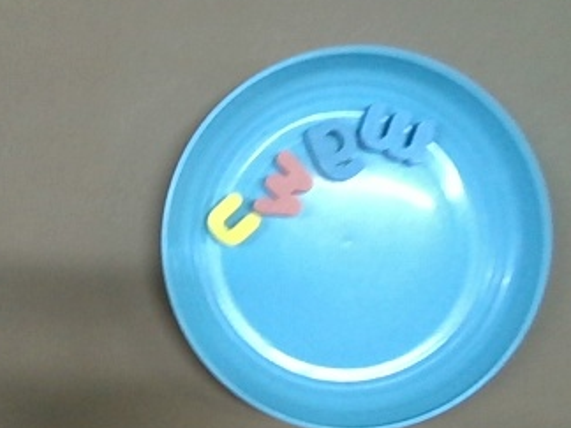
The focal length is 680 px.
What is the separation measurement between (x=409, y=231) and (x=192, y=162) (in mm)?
121

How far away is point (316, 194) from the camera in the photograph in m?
0.368

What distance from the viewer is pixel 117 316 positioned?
36.4 centimetres

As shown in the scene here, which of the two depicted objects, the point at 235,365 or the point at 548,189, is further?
the point at 548,189

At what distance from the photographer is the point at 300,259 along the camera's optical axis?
367 millimetres

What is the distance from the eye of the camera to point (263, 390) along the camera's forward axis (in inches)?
13.90

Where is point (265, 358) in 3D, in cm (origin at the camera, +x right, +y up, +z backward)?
(-1.1, -7.7, -36.1)

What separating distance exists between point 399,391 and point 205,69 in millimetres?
200

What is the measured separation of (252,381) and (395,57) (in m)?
0.180

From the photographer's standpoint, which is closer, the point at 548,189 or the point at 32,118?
the point at 32,118

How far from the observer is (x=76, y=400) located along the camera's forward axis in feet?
1.187

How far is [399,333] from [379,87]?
0.428 ft

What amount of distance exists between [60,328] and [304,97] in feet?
0.593

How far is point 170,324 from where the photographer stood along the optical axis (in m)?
0.366

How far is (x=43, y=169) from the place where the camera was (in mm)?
361

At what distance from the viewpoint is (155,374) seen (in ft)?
1.199

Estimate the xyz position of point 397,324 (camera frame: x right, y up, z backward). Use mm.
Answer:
(59, -60, -370)

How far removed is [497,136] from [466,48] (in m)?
0.053

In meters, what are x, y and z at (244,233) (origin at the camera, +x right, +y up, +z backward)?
(-0.022, -0.010, -0.360)

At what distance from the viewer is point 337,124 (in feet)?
1.199
